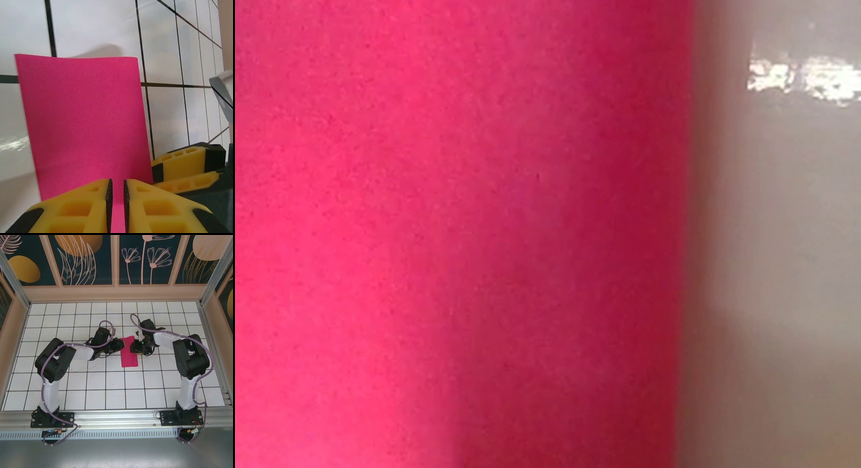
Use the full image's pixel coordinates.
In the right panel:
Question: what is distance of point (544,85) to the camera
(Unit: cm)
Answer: Looks like 7.1 centimeters.

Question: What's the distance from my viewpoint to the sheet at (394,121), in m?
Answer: 0.083 meters, roughly.

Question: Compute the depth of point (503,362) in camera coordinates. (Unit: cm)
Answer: Approximately 8.2 centimeters.

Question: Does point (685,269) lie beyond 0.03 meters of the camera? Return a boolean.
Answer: True

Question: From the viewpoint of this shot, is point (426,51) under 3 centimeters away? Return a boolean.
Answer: False

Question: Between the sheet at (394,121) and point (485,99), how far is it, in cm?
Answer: roughly 1.2 centimeters

